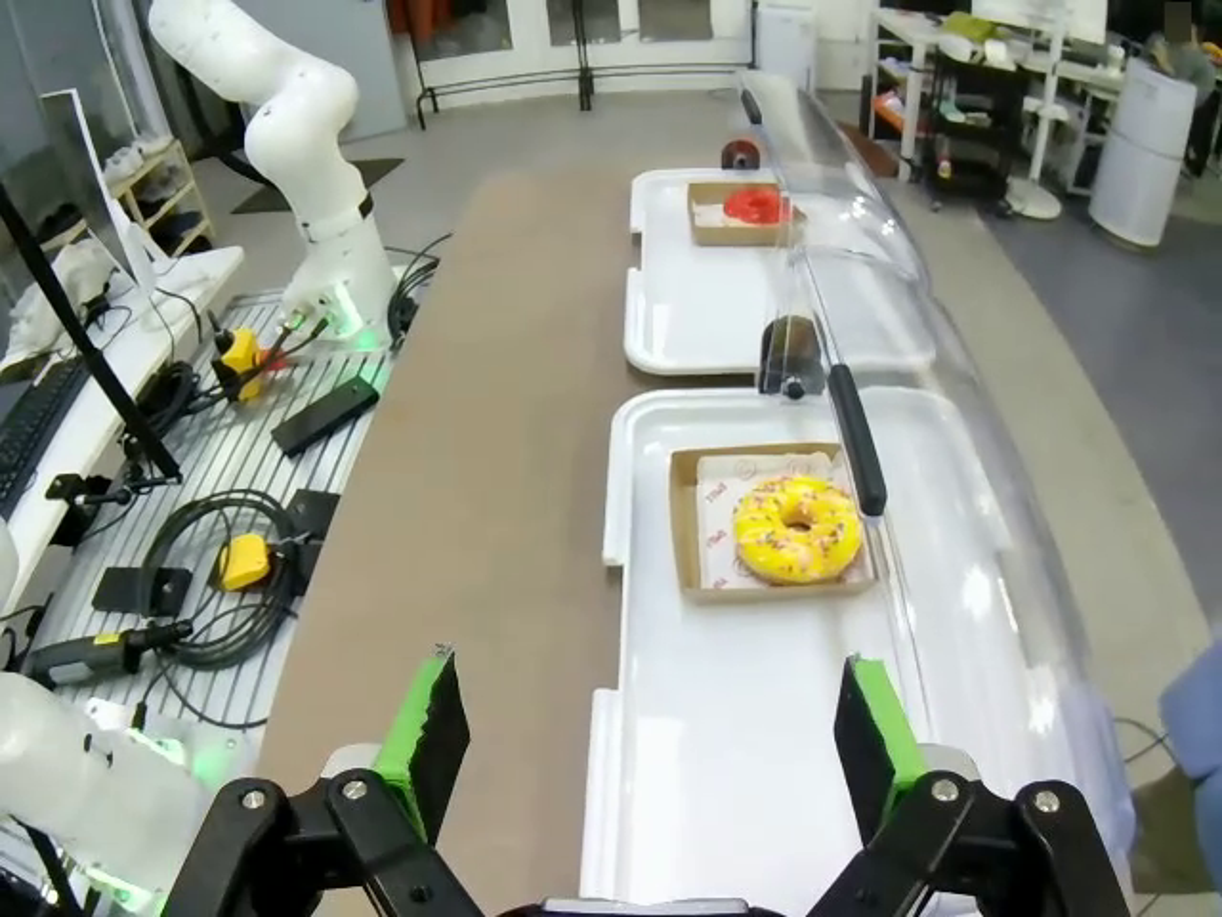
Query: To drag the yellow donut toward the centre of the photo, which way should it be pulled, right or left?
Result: Left.
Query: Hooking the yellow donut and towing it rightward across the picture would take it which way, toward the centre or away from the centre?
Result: Away from the centre.
